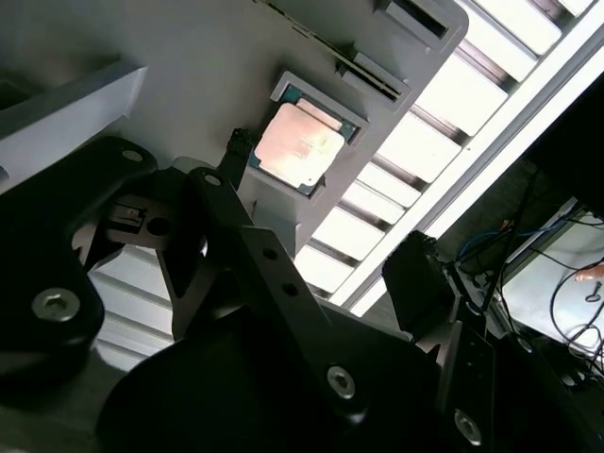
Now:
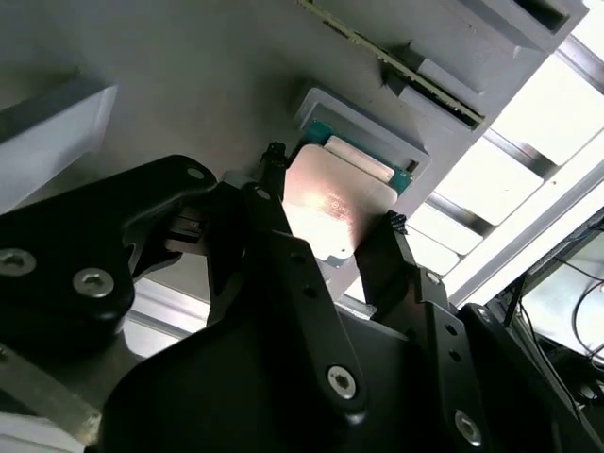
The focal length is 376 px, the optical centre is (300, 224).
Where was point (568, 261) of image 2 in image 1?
[544, 252]
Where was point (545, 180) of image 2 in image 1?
[462, 147]
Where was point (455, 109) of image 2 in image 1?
[381, 87]
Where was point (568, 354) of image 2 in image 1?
[549, 342]
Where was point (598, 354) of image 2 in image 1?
[575, 341]
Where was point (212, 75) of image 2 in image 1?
[215, 63]
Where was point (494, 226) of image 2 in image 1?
[428, 184]
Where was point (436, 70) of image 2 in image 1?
[366, 61]
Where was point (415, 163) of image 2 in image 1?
[359, 128]
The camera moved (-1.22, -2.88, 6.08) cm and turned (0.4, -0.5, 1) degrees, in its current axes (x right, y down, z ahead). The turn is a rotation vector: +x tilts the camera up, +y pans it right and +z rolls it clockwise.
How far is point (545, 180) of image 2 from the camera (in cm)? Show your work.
Match in image 1: (462, 147)
Lens distortion: small
With the camera's turn undone = (462, 147) rotated by (-0.4, 0.5, -1) degrees = (464, 147)
Parallax in x = 464 - 545 = -81 px
Pixels from centre = 464 - 300 = 164 px
Depth = (focal length * move right - pixels from centre * move ahead) / parallax = (376 * (-1.22) - 164 * 6.08) / (-81) = (-458.72 - 997.12) / (-81) = -1455.84 / (-81) = 18.0 cm
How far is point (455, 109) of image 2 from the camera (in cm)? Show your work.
Match in image 1: (381, 87)
Lens distortion: small
With the camera's turn undone = (381, 87) rotated by (-0.4, 0.5, -1) degrees = (382, 88)
Parallax in x = 382 - 455 = -73 px
Pixels from centre = 382 - 300 = 82 px
Depth = (focal length * move right - pixels from centre * move ahead) / parallax = (376 * (-1.22) - 82 * 6.08) / (-73) = (-458.72 - 498.56) / (-73) = -957.28 / (-73) = 13.1 cm
